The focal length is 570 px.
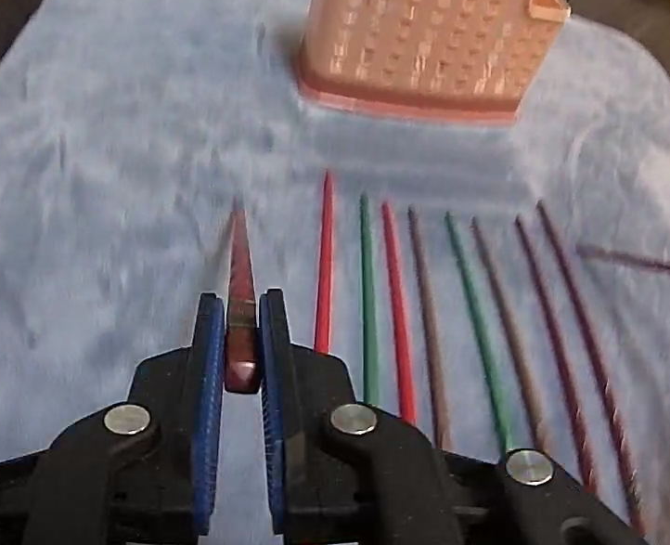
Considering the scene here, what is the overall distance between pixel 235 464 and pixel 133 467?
186mm

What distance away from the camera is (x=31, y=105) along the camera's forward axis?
32.7cm

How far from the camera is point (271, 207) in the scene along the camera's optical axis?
13.14 inches

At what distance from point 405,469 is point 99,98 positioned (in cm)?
34.9

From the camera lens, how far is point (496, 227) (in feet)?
1.215

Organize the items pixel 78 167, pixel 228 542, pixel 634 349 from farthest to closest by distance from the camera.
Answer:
1. pixel 634 349
2. pixel 78 167
3. pixel 228 542

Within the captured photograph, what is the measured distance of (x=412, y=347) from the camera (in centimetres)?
30.6

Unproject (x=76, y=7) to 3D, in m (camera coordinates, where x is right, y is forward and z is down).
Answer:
(-0.209, 0.394, -0.213)

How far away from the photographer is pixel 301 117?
383 millimetres

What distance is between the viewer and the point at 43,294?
26.3 cm

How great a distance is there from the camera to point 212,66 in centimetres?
39.1

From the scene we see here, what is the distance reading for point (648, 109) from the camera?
0.527m

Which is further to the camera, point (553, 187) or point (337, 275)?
point (553, 187)

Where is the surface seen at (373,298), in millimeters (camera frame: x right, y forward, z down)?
(21, 316, 15)

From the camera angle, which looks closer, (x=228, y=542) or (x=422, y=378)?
(x=228, y=542)

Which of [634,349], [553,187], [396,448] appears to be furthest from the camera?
[553,187]

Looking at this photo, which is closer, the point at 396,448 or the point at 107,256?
the point at 396,448

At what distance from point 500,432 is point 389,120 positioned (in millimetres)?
232

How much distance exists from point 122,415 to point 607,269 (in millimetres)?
372

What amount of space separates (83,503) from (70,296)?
233mm

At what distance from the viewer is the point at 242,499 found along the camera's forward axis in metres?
0.240

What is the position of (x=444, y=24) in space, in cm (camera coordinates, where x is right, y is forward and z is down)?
(7.7, 34.8, -15.9)

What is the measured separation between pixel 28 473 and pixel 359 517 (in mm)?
45
